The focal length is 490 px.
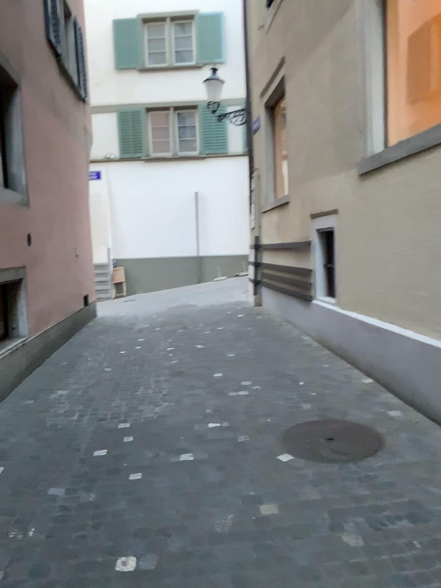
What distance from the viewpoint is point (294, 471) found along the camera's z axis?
9.71ft

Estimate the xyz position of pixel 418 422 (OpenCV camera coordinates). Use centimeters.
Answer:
(143, 98, 354)

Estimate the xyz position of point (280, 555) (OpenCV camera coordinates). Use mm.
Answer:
(273, 1209, 2205)

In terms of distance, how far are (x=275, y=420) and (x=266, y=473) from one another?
0.83 meters

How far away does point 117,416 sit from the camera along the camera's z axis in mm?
4062

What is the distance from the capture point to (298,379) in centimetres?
478

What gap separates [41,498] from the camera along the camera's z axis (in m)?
2.80

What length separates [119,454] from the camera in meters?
3.33

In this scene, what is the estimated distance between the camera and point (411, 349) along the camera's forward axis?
391cm

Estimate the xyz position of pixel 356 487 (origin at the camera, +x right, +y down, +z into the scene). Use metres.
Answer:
(0.76, 1.11, 2.72)

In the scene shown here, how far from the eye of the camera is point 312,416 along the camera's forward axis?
12.5 ft

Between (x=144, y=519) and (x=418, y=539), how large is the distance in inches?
52.7

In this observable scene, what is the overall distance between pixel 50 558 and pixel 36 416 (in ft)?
6.35

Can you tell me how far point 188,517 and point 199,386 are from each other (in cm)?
223

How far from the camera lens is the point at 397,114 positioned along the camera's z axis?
175 inches

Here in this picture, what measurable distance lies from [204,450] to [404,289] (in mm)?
2118

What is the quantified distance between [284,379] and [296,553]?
2.63 m

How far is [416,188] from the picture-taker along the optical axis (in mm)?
3811
